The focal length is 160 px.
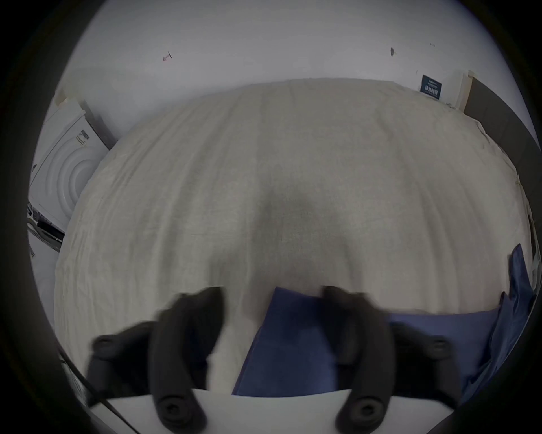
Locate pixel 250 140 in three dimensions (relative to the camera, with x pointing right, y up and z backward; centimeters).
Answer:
(-3.3, 11.9, -22.6)

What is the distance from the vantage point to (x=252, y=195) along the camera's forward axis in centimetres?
16.6

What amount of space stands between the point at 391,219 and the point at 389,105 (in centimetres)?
36.4

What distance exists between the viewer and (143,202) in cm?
19.8

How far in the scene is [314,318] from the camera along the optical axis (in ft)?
0.332

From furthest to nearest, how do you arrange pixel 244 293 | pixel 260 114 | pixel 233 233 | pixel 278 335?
pixel 260 114
pixel 233 233
pixel 244 293
pixel 278 335

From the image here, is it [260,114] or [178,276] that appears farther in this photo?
[260,114]

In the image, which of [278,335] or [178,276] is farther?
[178,276]

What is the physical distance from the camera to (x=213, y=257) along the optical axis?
5.42 inches

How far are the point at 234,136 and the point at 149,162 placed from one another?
7.98 inches

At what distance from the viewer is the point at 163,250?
149 millimetres

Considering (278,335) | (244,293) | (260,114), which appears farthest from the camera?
(260,114)

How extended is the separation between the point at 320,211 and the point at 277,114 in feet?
0.749

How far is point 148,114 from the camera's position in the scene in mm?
576

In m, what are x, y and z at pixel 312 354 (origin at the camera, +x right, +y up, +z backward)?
(0.029, -0.099, -0.085)

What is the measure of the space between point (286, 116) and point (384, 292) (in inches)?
11.77

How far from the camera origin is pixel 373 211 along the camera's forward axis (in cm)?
13.7

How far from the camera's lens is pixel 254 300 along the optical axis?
11.4 cm

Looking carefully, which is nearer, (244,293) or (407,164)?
(244,293)

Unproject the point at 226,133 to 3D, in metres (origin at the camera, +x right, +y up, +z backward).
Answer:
(-0.080, 0.148, -0.252)

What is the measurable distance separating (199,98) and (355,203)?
697mm

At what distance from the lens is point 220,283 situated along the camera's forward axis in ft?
0.409

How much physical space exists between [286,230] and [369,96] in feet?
1.469
